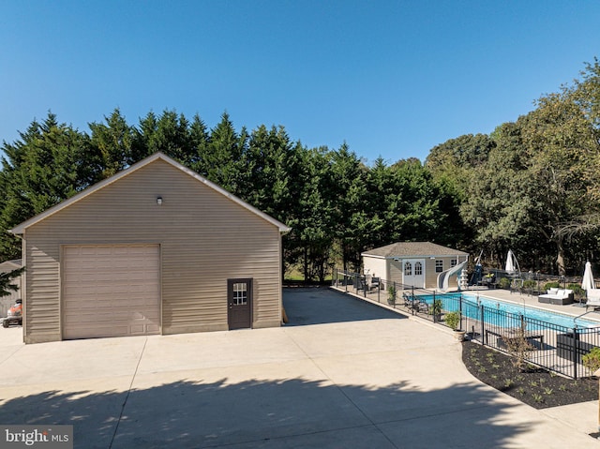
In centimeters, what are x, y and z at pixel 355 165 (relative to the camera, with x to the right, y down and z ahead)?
(458, -485, 2970)

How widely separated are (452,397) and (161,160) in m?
12.1

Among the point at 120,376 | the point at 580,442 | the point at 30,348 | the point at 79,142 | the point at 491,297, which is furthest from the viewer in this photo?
the point at 79,142

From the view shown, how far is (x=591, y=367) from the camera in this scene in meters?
8.23

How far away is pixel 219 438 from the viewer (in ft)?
20.5

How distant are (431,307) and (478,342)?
4.49 m

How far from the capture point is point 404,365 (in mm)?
9898

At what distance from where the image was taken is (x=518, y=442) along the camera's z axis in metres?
5.96

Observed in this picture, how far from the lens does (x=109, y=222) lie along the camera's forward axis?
1319 centimetres

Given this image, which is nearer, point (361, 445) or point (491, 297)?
point (361, 445)

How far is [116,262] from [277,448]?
1012cm

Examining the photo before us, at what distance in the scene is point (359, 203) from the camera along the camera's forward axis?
28.7m

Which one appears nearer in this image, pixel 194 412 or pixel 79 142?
pixel 194 412

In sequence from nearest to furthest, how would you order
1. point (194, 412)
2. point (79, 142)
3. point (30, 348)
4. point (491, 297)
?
1. point (194, 412)
2. point (30, 348)
3. point (491, 297)
4. point (79, 142)

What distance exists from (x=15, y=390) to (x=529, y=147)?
107 ft

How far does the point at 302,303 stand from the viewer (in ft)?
65.4

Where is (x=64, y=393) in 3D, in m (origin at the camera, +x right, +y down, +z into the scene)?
(-5.41, 3.87, 8.30)

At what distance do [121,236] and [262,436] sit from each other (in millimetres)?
9710

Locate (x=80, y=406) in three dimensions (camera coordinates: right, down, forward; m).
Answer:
(-4.61, 3.82, 7.59)

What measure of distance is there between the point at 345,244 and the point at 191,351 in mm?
19189

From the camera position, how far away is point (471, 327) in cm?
1407

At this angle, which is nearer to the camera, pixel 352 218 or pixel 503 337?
pixel 503 337

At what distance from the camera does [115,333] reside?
13.2 meters
